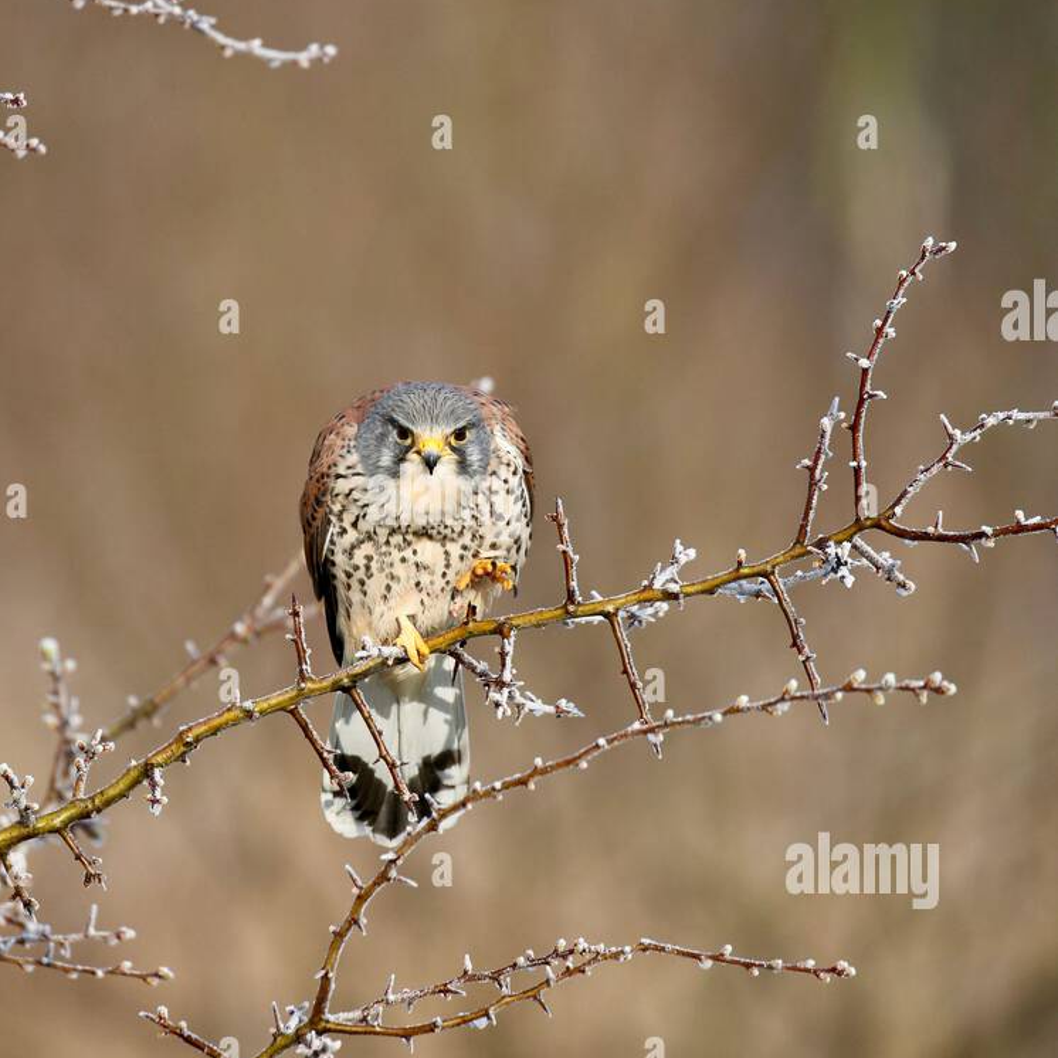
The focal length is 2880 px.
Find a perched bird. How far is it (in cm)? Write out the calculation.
Pixel: (410, 577)
Opposite edges: (382, 837), (434, 385)
Apparent span = √((434 − 382)² + (837 − 385)²) = 455 px
Actual span ≈ 23.0 cm
Depth = focal length × actual span / apparent span = 2880 × 23.0 / 455 = 145.6 cm
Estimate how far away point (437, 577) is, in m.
1.46
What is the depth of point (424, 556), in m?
1.45
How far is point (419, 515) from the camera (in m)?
1.44
